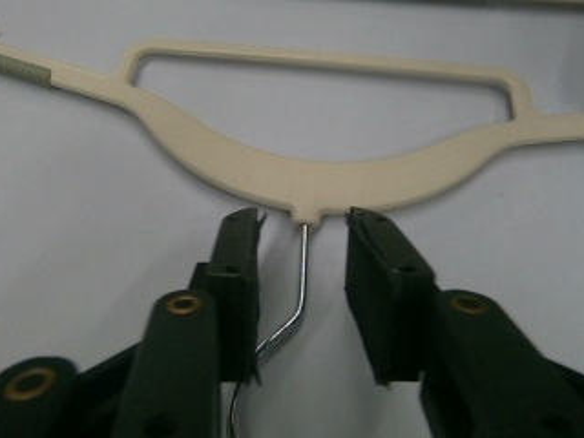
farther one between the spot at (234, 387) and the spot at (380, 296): spot at (234, 387)
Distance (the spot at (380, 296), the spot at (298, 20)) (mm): 137
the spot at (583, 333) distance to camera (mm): 118
